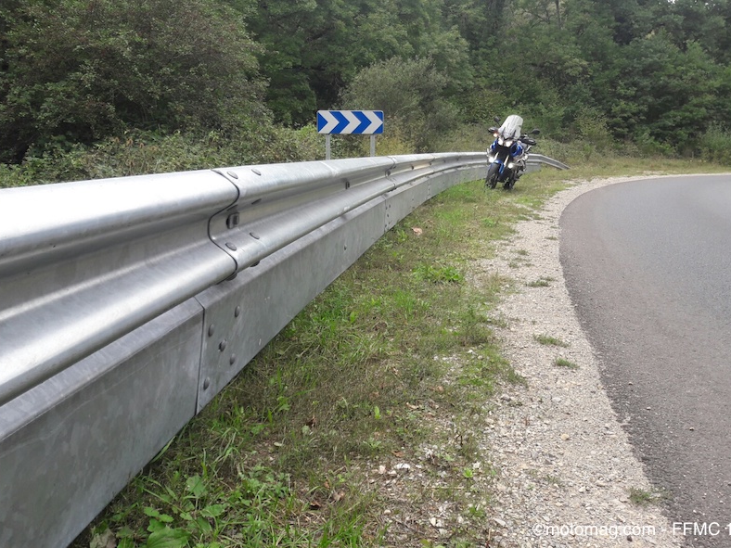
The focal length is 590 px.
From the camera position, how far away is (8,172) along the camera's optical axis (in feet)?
28.2

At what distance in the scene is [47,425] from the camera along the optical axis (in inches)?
52.7

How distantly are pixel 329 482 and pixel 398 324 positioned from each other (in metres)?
1.82

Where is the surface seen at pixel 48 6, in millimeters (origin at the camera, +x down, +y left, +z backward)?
(-6576, 7767, -14452)

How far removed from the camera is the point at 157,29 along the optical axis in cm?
1376

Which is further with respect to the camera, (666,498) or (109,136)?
(109,136)

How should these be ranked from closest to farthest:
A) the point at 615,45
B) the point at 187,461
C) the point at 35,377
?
the point at 35,377
the point at 187,461
the point at 615,45

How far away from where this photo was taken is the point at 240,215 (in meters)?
2.46

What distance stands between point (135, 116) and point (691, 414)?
13766mm

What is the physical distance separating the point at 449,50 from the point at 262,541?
3930cm

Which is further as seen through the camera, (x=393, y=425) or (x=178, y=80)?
(x=178, y=80)

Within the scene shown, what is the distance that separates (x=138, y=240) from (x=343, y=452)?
4.08 feet

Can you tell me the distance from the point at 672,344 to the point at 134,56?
42.4 feet

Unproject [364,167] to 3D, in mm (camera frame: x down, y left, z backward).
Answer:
(-881, 11, -4840)

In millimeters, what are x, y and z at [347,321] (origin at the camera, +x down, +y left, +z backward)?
(307, 117, -3806)

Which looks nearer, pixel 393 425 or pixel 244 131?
pixel 393 425

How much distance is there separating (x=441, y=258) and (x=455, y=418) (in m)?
3.33

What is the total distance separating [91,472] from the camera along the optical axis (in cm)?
153

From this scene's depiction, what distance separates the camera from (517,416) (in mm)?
2915

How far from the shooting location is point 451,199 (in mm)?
10674

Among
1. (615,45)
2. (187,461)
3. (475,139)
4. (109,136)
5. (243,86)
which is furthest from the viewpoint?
(615,45)

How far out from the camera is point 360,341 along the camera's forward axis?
3.49 meters

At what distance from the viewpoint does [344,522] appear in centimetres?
202
